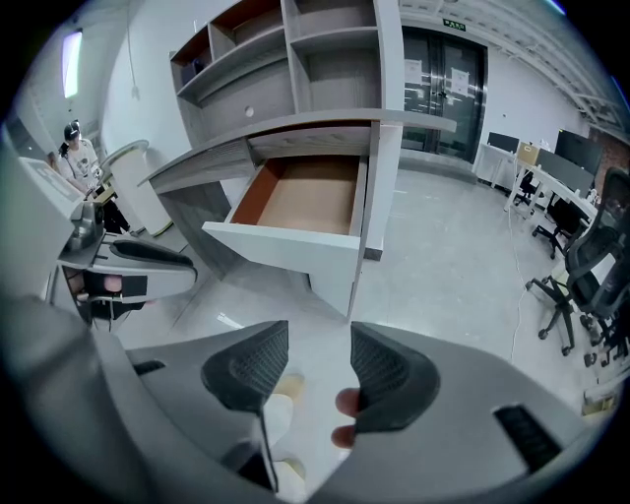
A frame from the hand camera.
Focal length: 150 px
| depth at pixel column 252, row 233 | 14.9 cm. |
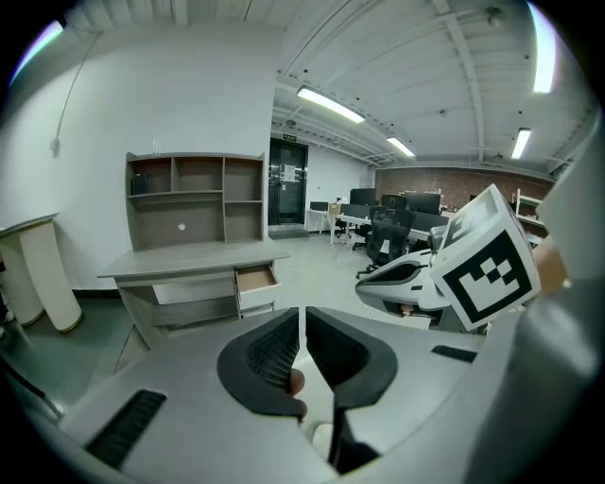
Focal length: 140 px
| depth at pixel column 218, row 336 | 6.3 cm. |
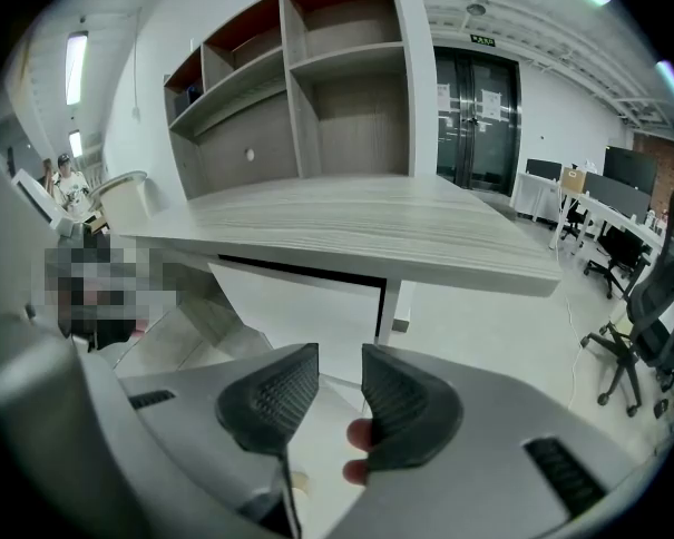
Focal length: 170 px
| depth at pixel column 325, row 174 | 43.7 cm. |
